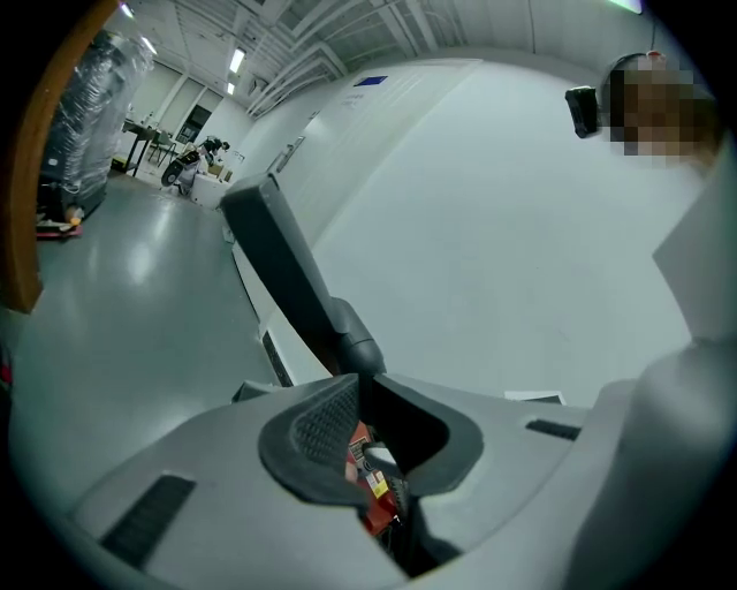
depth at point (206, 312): 0.784 m
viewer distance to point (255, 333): 0.918 m
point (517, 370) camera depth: 0.342 m
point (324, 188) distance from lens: 0.814 m
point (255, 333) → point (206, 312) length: 0.312 m
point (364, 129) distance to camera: 0.752 m
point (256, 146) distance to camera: 2.161 m
